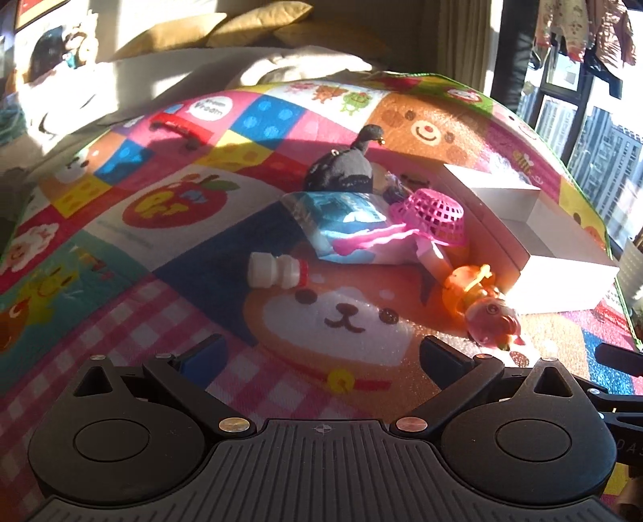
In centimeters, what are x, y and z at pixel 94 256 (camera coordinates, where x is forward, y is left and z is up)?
(22.7, 21.6, 0.8)

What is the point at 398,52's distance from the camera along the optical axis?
2.923 feet

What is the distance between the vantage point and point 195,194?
0.328 m

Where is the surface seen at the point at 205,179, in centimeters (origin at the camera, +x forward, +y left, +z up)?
(36.3, 15.2, 11.3)

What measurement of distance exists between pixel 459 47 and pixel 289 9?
0.610 metres

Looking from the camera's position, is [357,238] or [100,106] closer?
[357,238]

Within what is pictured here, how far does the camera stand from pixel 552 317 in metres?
0.249

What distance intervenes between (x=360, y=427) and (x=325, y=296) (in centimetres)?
17.3

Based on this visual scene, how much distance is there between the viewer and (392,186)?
30.9 cm

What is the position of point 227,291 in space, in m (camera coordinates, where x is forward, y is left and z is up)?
(0.218, 0.071, -0.020)

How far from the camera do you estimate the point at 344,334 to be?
20.7 cm

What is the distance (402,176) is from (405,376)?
26.0 centimetres

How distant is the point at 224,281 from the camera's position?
227 mm

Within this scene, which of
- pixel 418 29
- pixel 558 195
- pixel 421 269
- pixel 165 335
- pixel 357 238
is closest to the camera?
pixel 165 335

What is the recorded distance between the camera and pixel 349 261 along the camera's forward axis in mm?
260

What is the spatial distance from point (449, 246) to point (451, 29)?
0.957 metres

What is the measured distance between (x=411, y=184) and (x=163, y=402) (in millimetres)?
350

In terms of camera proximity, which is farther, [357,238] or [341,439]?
[357,238]

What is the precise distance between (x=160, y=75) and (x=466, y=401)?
1.349 m

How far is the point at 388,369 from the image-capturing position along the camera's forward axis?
189 millimetres

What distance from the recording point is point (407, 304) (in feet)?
0.786

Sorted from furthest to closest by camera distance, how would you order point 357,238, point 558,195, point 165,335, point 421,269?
point 558,195
point 421,269
point 357,238
point 165,335
